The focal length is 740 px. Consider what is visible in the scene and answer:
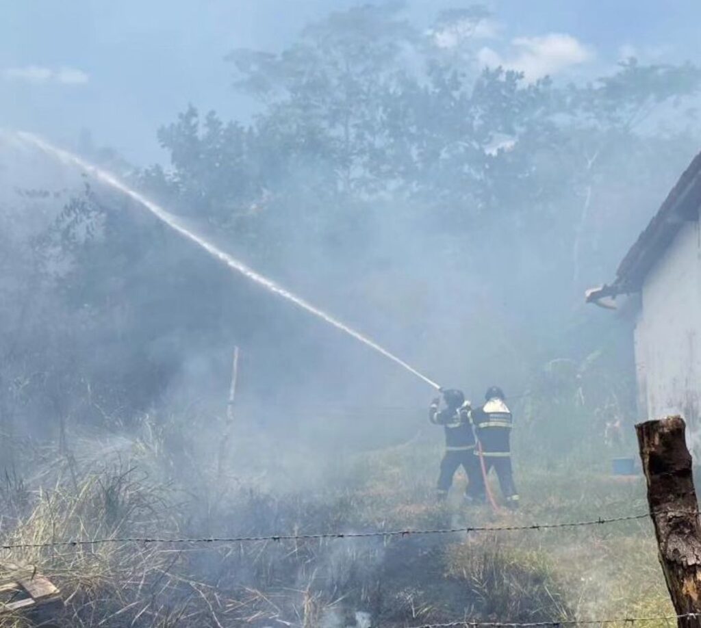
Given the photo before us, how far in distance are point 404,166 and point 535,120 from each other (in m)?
4.73

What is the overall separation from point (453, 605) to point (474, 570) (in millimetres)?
483

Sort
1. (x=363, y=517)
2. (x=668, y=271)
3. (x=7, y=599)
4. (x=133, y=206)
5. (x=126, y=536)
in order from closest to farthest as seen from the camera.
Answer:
(x=7, y=599) → (x=126, y=536) → (x=363, y=517) → (x=668, y=271) → (x=133, y=206)

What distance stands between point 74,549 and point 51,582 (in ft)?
1.22

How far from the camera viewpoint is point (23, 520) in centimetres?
604

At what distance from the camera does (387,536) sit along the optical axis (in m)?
7.14

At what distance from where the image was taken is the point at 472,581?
19.7ft

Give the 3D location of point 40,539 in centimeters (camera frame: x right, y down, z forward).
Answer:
(-229, 167, 552)

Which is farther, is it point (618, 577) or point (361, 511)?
point (361, 511)

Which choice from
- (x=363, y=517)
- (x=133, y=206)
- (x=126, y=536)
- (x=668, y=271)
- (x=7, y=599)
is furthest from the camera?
(x=133, y=206)

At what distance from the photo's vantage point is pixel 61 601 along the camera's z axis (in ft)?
16.1

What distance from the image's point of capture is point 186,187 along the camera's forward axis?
679 inches

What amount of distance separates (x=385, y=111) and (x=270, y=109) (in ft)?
11.2

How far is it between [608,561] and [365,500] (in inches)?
133

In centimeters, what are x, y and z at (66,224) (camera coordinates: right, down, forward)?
(-581, -184, 1520)

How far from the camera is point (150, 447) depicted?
28.8 ft

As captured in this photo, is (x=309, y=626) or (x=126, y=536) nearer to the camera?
(x=309, y=626)

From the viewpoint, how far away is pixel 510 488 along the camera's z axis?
30.5 ft

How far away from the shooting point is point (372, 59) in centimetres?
2338

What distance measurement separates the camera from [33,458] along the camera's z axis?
8500 millimetres

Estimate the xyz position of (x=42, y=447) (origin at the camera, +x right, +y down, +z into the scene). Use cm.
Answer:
(-369, 161, 894)

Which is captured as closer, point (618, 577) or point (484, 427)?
point (618, 577)

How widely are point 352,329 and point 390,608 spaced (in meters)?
11.9
